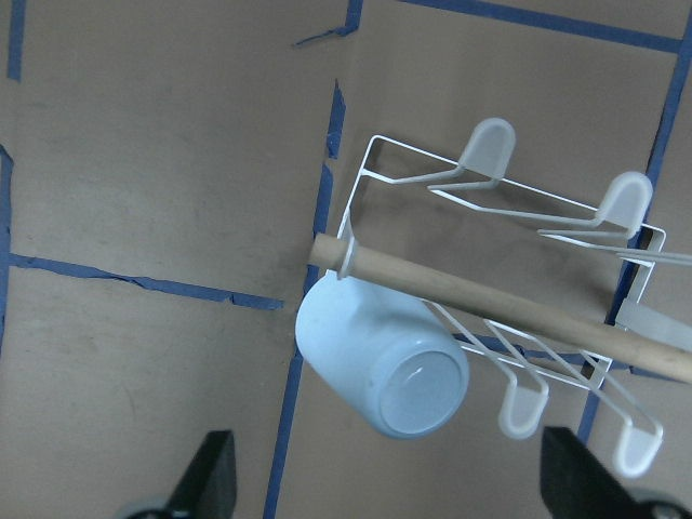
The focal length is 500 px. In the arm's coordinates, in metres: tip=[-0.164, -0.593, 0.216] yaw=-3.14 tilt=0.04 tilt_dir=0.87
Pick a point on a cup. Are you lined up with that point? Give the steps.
Cup: at (369, 337)
Going straight down, the gripper lands at: (379, 372)
Error right in the image ≈ -0.004 m
Error up in the image ≈ 0.011 m
Image right, in the arm's axes = (cos(yaw), sin(yaw)) = (cos(-3.14), sin(-3.14)) = (-1.000, -0.002)
Image up, in the arm's axes = (-sin(yaw), cos(yaw)) = (0.002, -1.000)
Move = error right * image right + error up * image up = -0.004 * (-1.000, -0.002) + 0.011 * (0.002, -1.000) = (0.004, -0.011) m
New position = tip + move = (-0.164, -0.593) + (0.004, -0.011) = (-0.160, -0.604) m
Distance to move = sqrt(0.004^2 + (-0.011)^2) = 0.012 m
Lined up (within 0.02 m)? 0.012 < 0.02, so yes
